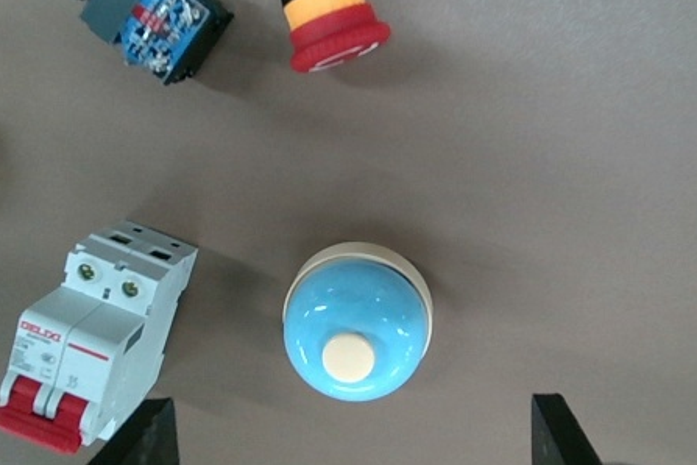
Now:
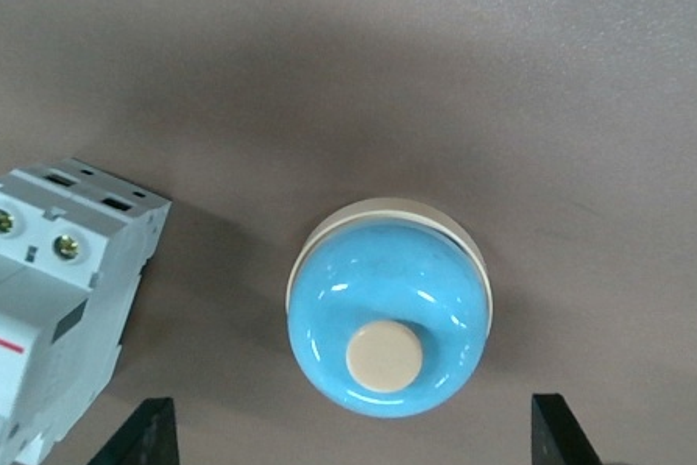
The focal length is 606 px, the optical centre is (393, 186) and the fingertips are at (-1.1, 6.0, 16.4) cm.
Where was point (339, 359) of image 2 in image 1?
[318, 360]
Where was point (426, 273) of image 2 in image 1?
[378, 298]
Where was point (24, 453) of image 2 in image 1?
[104, 429]
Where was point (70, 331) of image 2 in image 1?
[134, 345]
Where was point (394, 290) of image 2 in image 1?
[355, 311]
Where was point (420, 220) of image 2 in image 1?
[375, 259]
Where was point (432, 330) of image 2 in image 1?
[382, 338]
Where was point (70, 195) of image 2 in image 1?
[130, 251]
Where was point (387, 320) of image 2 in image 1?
[350, 332]
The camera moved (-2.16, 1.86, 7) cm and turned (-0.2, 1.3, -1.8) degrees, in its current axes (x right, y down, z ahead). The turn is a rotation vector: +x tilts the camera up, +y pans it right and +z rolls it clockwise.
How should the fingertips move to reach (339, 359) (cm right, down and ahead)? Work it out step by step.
Same point in image 1: (318, 360)
Lens distortion: small
With the camera's turn undone = (318, 360) rotated by (0.2, -1.3, 1.8) degrees = (299, 356)
Shift in x = 299 - 339 = -40 px
Pixels from centre = 299 - 393 = -94 px
Depth = (focal length * move right - pixels from centre * move ahead) / shift = (606 * (-2.16) - (-94) * 7) / (-40) = (-1308.96 - (-658)) / (-40) = -650.96 / (-40) = 16.3 cm
Right of the camera = (x - centre x) * depth / focal length = (339 - 393) * 16.3 / 606 = -1.5 cm
Down from the camera = (y - centre y) * depth / focal length = (359 - 186) * 16.3 / 606 = 4.7 cm
Offset = (right, down, depth) - fingertips = (-1.5, 4.7, 16.3) - (-1.1, 6.0, 16.4) = (-0.4, -1.3, -0.1) cm
Would closing now pinch that exact spot? maybe
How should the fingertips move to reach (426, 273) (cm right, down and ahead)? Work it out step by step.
Same point in image 1: (378, 298)
Lens distortion: small
With the camera's turn undone = (378, 298) rotated by (0.2, -1.3, 1.8) degrees = (361, 295)
Shift in x = 361 - 426 = -65 px
Pixels from centre = 361 - 393 = -32 px
Depth = (focal length * move right - pixels from centre * move ahead) / shift = (606 * (-2.16) - (-32) * 7) / (-65) = (-1308.96 - (-224)) / (-65) = -1084.96 / (-65) = 16.7 cm
Right of the camera = (x - centre x) * depth / focal length = (426 - 393) * 16.7 / 606 = 0.9 cm
Down from the camera = (y - centre y) * depth / focal length = (273 - 186) * 16.7 / 606 = 2.4 cm
Offset = (right, down, depth) - fingertips = (0.9, 2.4, 16.7) - (-1.1, 6.0, 16.4) = (2.0, -3.6, 0.3) cm
Would closing now pinch that exact spot? no
